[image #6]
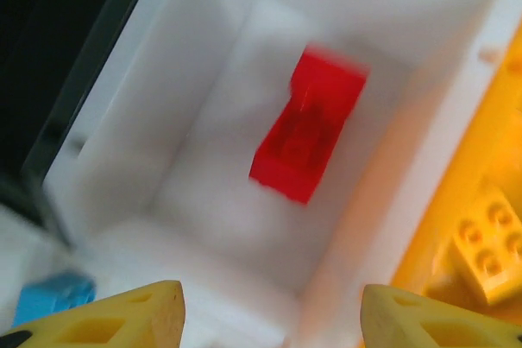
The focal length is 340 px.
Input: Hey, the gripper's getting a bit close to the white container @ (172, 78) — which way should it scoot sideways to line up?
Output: Left
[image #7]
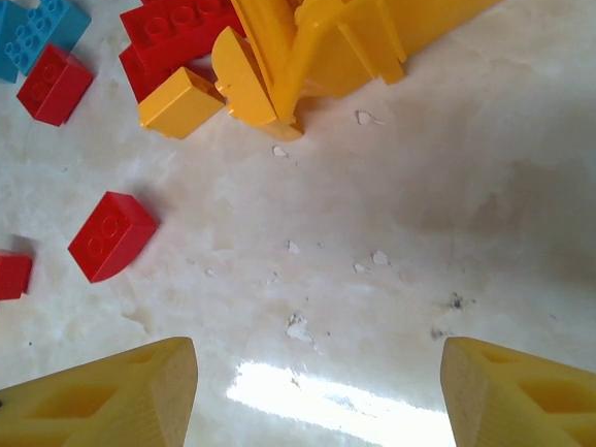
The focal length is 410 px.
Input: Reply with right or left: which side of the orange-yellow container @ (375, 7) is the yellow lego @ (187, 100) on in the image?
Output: Left
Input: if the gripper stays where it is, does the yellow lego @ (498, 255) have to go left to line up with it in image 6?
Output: Yes
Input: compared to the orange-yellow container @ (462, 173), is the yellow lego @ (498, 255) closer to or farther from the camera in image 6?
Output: Farther
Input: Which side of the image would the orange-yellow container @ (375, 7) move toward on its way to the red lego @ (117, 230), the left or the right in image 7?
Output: Left
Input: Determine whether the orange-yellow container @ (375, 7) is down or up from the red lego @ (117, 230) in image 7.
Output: Up
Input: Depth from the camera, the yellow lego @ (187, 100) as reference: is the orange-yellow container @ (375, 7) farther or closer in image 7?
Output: Closer
